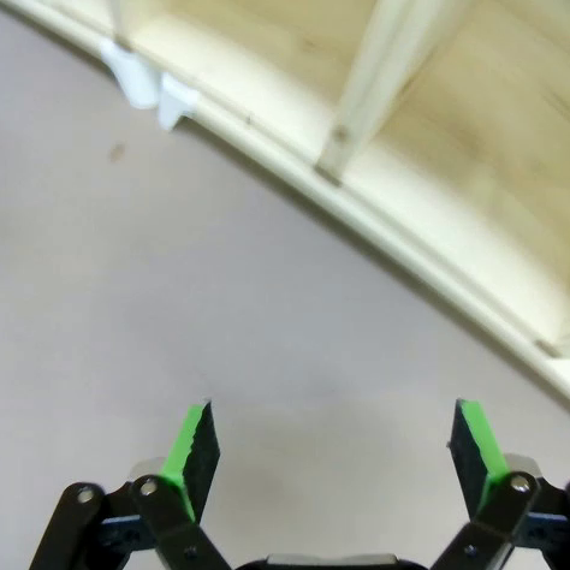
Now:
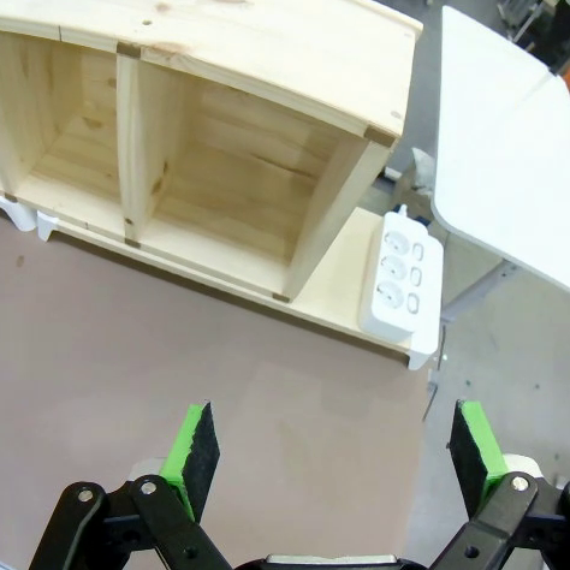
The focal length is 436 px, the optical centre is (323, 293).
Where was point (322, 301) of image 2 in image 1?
out of view
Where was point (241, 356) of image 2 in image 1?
[443, 411]
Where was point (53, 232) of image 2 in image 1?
[183, 119]
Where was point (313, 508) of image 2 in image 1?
out of view
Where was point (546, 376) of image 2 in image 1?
out of view
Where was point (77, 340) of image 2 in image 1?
[179, 313]
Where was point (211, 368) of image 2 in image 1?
[392, 421]
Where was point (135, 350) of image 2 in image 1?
[276, 358]
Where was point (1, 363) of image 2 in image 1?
[43, 315]
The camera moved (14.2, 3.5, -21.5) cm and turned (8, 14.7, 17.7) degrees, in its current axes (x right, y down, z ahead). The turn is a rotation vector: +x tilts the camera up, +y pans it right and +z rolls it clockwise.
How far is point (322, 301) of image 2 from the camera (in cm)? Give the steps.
In image 1: out of view, so can't triangulate
Estimated depth ~ 54.4 cm
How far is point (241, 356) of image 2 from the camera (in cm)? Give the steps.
In image 1: (443, 411)
Lens distortion: too large to triangulate
Estimated depth ~ 53.0 cm
